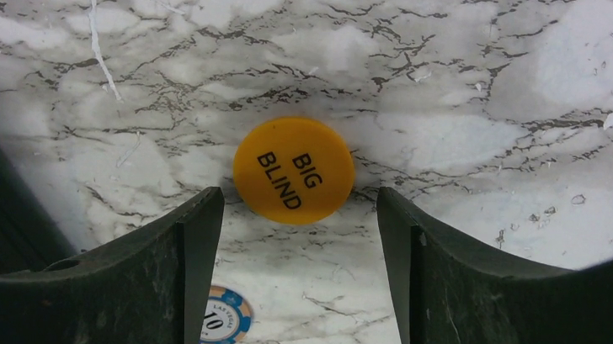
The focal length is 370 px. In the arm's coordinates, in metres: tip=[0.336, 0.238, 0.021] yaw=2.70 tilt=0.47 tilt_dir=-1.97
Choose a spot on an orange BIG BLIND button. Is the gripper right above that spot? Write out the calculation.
Orange BIG BLIND button: at (293, 167)
Spot straight below the gripper: (301, 193)
Gap right in the picture ≈ -0.003 m
Gap up in the picture ≈ 0.012 m
Picture right, in the arm's axes = (cos(yaw), sin(yaw)) = (cos(2.70), sin(2.70)) = (-0.904, 0.427)
Picture up, in the arm's axes = (-sin(yaw), cos(yaw)) = (-0.427, -0.904)
Move = gap right × picture right + gap up × picture up = -0.003 × (-0.904, 0.427) + 0.012 × (-0.427, -0.904) = (-0.002, -0.012) m
New position = tip + move = (0.336, 0.238) + (-0.002, -0.012) = (0.334, 0.226) m
Length of the move = √((-0.002)² + (-0.012)²) = 0.012 m
Lined up (within 0.02 m)? 0.012 < 0.02, so yes
